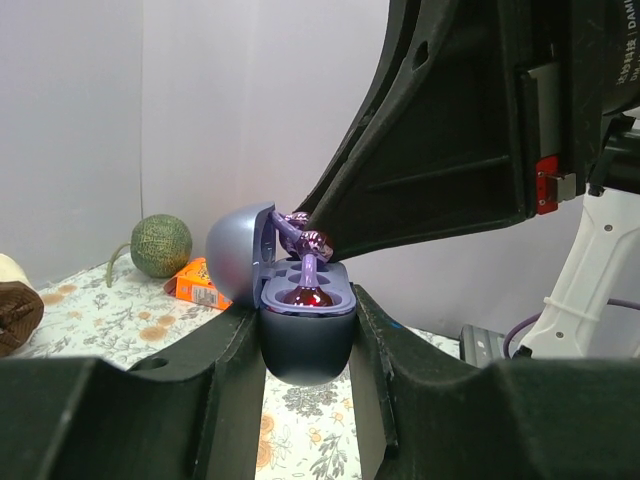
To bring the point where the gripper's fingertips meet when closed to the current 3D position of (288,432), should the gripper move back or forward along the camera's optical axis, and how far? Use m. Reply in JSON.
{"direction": "forward", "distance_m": 0.321}

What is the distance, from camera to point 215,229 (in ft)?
0.344

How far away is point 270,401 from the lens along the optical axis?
1.685 feet

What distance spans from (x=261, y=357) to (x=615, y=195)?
41.8 cm

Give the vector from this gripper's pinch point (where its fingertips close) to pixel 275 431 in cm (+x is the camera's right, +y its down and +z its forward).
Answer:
(-4.3, 20.8, 32.0)

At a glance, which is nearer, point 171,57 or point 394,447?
point 394,447

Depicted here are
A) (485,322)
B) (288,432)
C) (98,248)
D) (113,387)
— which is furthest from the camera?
(98,248)

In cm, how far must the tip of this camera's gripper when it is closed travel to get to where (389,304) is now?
66.7

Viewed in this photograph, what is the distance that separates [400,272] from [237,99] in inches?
18.08

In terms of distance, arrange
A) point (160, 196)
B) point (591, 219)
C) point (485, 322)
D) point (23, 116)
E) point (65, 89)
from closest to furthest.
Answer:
point (591, 219) < point (23, 116) < point (65, 89) < point (485, 322) < point (160, 196)

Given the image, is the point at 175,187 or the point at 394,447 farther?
the point at 175,187

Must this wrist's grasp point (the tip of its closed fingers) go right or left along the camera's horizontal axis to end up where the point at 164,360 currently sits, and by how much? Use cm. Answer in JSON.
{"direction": "left", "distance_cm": 2.7}

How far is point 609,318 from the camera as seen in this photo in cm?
67.9

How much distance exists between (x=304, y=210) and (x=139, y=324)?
0.560 meters

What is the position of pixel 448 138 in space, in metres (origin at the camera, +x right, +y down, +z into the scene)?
(0.046, -0.036, 0.132)

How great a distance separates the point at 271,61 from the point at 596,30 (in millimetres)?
679

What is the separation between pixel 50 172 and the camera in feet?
2.195

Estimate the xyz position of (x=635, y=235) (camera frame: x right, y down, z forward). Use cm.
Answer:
(31.6, -0.8, 37.9)

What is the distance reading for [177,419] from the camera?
2.00 inches

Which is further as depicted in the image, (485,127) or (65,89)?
(65,89)

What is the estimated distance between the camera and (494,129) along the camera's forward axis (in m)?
0.127

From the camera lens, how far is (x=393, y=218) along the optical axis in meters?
0.144

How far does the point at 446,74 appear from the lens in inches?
4.85

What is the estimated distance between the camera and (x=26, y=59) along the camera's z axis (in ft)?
1.933

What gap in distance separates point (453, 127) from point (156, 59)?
815 mm

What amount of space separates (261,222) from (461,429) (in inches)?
3.03

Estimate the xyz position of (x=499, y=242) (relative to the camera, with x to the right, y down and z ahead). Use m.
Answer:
(0.331, -0.002, 0.690)
